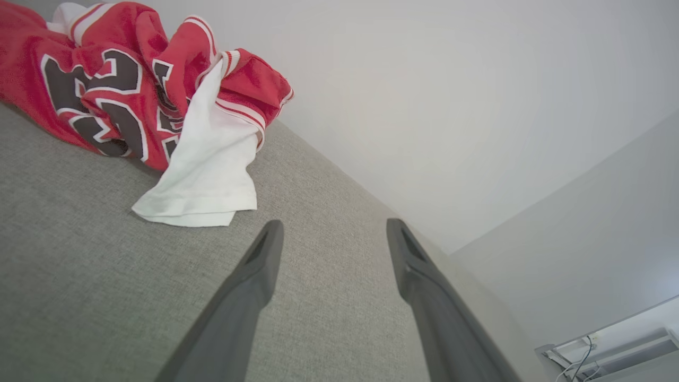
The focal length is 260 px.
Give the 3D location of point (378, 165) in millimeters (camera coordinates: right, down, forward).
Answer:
(105, -48, 664)

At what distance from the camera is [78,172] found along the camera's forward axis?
6.45 inches

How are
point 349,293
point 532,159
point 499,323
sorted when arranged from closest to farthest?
point 349,293 < point 499,323 < point 532,159

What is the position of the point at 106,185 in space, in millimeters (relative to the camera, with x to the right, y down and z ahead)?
(-154, 1, 170)

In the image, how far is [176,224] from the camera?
180mm

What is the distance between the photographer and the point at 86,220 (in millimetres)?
151

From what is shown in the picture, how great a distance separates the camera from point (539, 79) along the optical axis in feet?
1.77

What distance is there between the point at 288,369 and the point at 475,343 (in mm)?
160

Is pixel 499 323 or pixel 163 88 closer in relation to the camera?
pixel 163 88

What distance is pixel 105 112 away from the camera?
16.0cm

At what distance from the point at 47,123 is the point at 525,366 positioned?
0.69m

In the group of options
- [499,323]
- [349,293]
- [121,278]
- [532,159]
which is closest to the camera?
[121,278]

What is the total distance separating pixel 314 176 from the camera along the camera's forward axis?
1.150 ft

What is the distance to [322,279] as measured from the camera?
9.40 inches

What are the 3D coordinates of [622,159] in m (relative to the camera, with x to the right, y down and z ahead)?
(0.732, -0.064, 0.631)

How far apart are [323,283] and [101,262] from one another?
0.16 m

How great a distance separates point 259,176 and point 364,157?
41.0cm

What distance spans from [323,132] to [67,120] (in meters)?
0.49

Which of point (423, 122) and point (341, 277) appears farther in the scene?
point (423, 122)

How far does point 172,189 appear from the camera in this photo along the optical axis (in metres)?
0.16

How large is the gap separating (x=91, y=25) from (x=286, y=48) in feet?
1.23

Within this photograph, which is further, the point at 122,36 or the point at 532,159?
the point at 532,159

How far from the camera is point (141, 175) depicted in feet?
0.63
